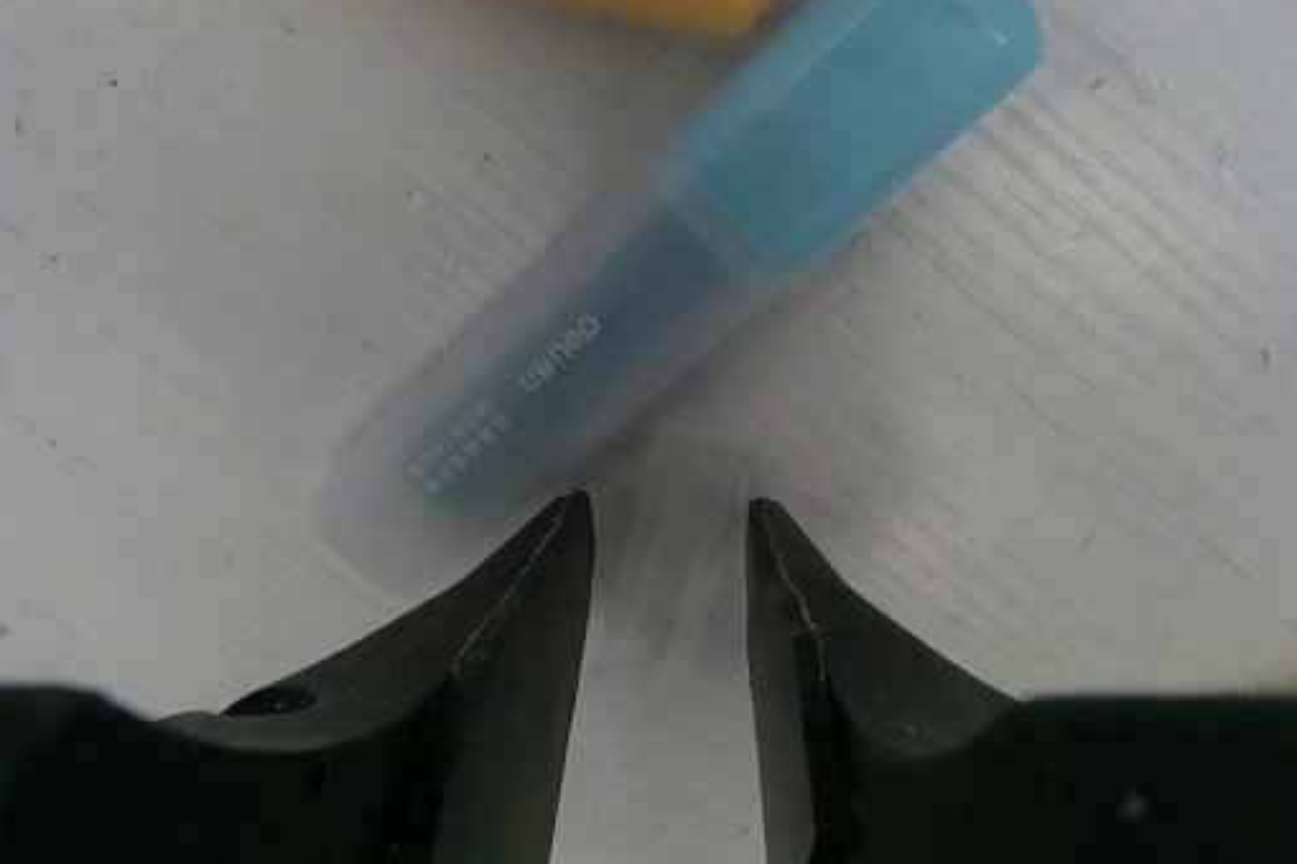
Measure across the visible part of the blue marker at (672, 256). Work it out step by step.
Real size ≈ 2.3 cm
Edges: (615, 196), (738, 325)
Size in the image = √((738 − 615)² + (325 − 196)²) = 178 px
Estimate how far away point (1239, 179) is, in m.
0.131
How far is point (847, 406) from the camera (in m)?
0.146
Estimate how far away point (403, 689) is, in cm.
7.7
